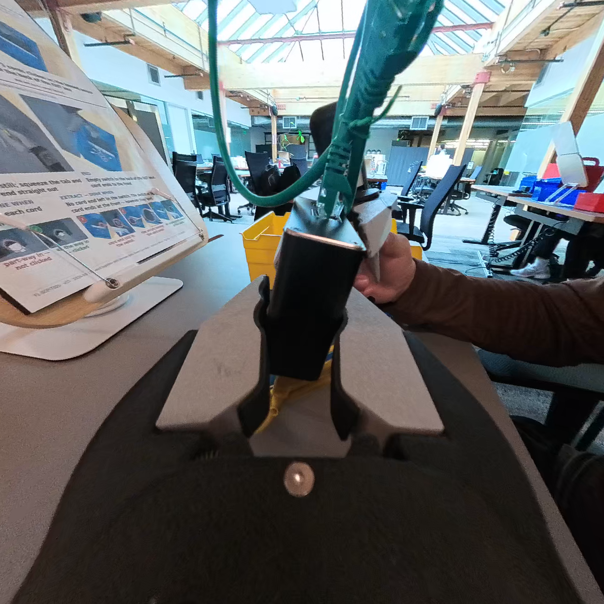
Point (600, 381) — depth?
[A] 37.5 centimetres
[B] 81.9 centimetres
[A]
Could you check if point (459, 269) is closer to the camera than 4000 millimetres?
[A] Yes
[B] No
[A]
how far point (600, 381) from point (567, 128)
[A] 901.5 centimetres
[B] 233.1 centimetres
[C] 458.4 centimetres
[B]
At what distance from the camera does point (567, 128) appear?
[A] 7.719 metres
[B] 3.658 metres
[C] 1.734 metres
[C]
